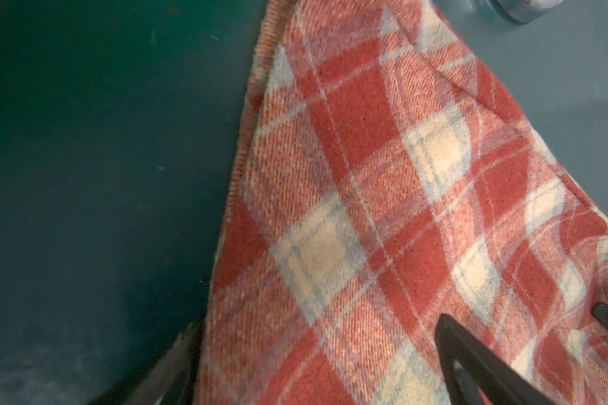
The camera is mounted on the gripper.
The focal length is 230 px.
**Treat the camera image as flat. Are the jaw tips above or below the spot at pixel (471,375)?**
above

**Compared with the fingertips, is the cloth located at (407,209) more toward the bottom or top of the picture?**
top

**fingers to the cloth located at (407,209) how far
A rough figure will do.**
8 cm

